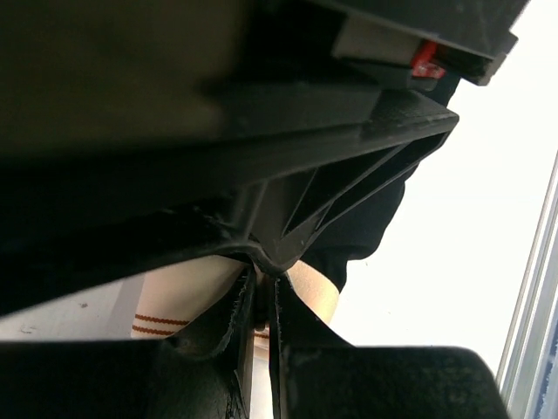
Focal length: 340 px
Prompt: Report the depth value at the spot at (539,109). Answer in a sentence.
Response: From the look of it, the spot at (539,109) is 0.270 m from the camera.

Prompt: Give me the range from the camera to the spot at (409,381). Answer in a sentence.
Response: In this image, the depth of the spot at (409,381) is roughly 0.031 m.

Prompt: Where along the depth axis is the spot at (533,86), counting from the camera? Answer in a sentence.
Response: The spot at (533,86) appears at a camera distance of 0.264 m.

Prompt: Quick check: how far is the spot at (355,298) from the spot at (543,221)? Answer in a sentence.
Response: The distance of the spot at (355,298) from the spot at (543,221) is about 0.203 m.

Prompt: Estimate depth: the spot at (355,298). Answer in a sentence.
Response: The image puts the spot at (355,298) at a depth of 0.190 m.

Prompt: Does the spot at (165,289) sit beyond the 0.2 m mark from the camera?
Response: no

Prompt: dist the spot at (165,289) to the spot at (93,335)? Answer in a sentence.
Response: The distance of the spot at (165,289) from the spot at (93,335) is about 0.033 m.

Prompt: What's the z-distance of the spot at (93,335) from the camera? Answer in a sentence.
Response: From the look of it, the spot at (93,335) is 0.129 m from the camera.

